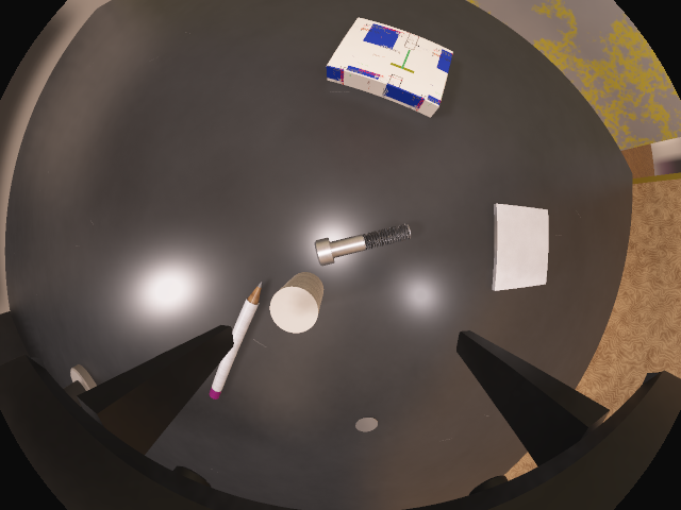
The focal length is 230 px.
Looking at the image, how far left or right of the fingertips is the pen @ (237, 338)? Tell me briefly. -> Estimate: 0.086 m to the left.
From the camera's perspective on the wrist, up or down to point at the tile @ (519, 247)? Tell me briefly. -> Direction: up.
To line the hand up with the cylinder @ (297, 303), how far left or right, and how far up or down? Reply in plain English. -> Needs 0.026 m to the left and 0.009 m up to point at the cylinder @ (297, 303).
